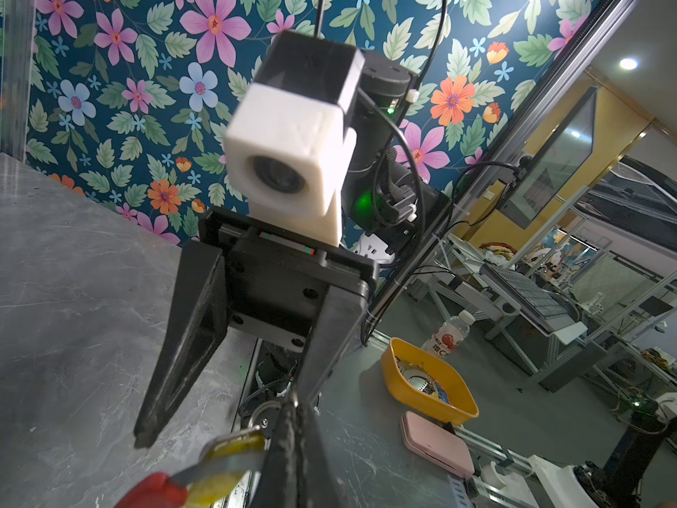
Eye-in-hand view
### Find the depth of the spot at pixel <487, 108>. A rough figure will do.
0.65 m

### The spot at pixel <282, 57> and the spot at pixel <170, 387>: which one is nearer to the camera?
the spot at pixel <282, 57>

### Say how far the spot at pixel <282, 57> is from the spot at pixel <170, 387>. A rough figure will do.
0.12 m

### Which is further off, the spot at pixel <97, 262> or the spot at pixel <75, 459>?
the spot at pixel <97, 262>

### Work out which of the spot at pixel <291, 276> and the spot at pixel <370, 360> is closer to the camera.
the spot at pixel <291, 276>

### Estimate the real-world distance between the spot at pixel <75, 459> and the spot at pixel <370, 360>. A rough figure will do.
0.62 m

### Please compute the straight-line distance between the spot at pixel <291, 276> and the spot at pixel <487, 108>. A rough figure will do.
0.67 m

